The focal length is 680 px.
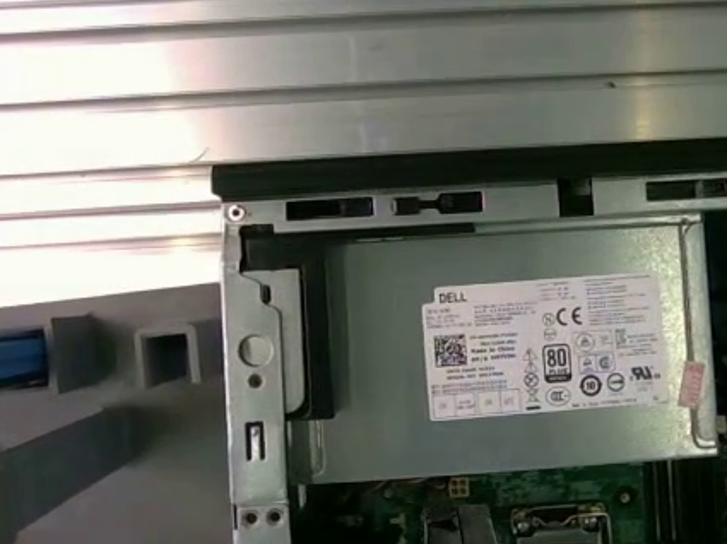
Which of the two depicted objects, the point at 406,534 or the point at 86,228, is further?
the point at 86,228

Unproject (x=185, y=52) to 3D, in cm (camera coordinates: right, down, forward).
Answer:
(-9.9, -12.4, 38.6)

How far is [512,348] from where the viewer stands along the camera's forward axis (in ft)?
0.70

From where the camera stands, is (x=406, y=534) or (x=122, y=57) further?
(x=122, y=57)

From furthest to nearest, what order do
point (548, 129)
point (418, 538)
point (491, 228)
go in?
1. point (548, 129)
2. point (418, 538)
3. point (491, 228)

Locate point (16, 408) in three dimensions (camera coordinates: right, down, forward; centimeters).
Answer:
(-18.7, 7.3, 38.0)

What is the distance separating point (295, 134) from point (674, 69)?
0.22m

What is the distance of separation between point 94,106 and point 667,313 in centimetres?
32.3

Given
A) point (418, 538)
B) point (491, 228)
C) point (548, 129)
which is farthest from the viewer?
point (548, 129)

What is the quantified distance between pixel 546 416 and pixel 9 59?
354 mm

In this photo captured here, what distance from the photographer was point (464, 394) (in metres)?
0.21

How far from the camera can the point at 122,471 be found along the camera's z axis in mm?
377

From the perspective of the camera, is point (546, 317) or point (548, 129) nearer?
point (546, 317)

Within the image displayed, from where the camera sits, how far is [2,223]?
0.39 metres

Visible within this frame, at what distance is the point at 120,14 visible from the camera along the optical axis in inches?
15.32

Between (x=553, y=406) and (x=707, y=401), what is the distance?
50 mm

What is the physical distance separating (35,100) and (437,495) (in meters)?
0.31

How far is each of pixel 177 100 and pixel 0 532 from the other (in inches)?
9.29

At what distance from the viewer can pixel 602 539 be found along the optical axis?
34.4cm

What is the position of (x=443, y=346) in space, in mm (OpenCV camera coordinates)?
(26, 24, 216)

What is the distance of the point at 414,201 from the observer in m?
0.21

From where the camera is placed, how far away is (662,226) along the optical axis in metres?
0.21

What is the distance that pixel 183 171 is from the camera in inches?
15.14
